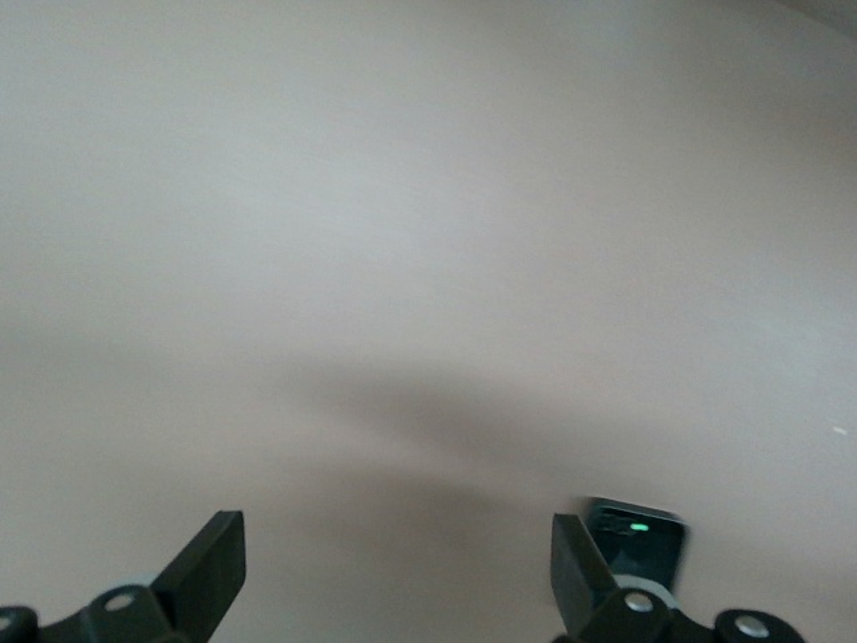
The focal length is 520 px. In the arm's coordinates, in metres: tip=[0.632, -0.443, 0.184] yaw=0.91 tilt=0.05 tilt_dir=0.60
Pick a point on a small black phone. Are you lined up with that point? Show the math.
Small black phone: pixel (638, 539)
Where the gripper would land: (405, 389)
Offset right in the image ≈ 0.156 m
Offset up in the image ≈ -0.103 m
Image right, in the arm's axes = (cos(yaw), sin(yaw)) = (cos(0.91), sin(0.91)) = (0.614, 0.790)
Image up, in the arm's axes = (-sin(yaw), cos(yaw)) = (-0.790, 0.614)
Move = offset right * image right + offset up * image up = 0.156 * (0.614, 0.790) + (-0.103) * (-0.790, 0.614) = (0.177, 0.060) m
New position = tip + move = (0.632, -0.443) + (0.177, 0.060) = (0.809, -0.383) m
Length of the move = sqrt(0.177^2 + 0.060^2) = 0.187 m
Lined up (within 0.02 m)? 0.187 >= 0.02, so no
